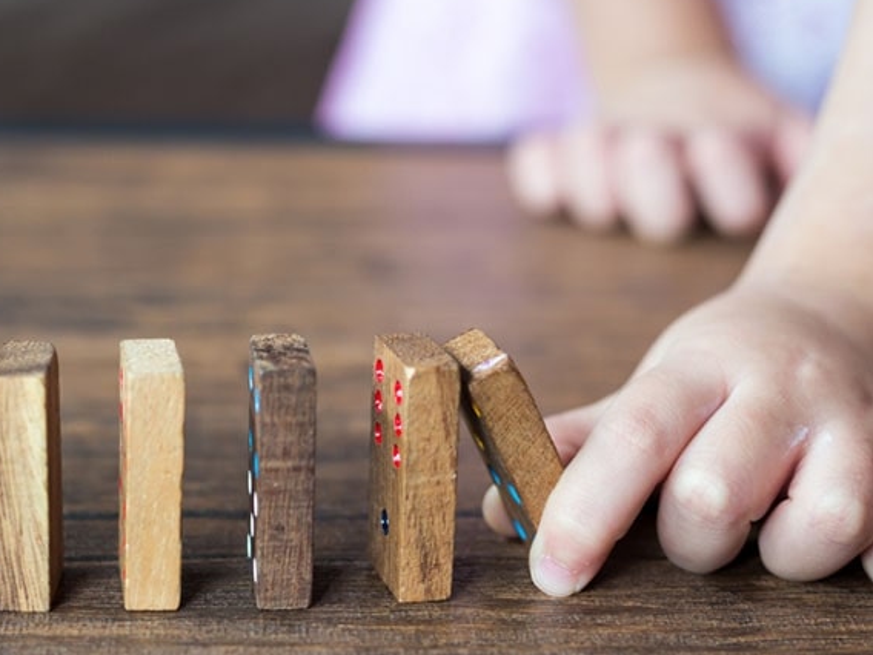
> Please give distance of the dark stained domino at pixel (280, 469) from point (71, 623). Reply in plain English.
Somewhere around 4.3 cm.
> Find the real distance, not the image one, between point (841, 437) and the domino with red dot at pixel (412, 466). Reply in plain English.
Somewhere around 7.6 cm.
> How far is the dark stained domino at pixel (280, 469) from where the picture was taken? Reply in plain English.
It's 38.0 cm away.
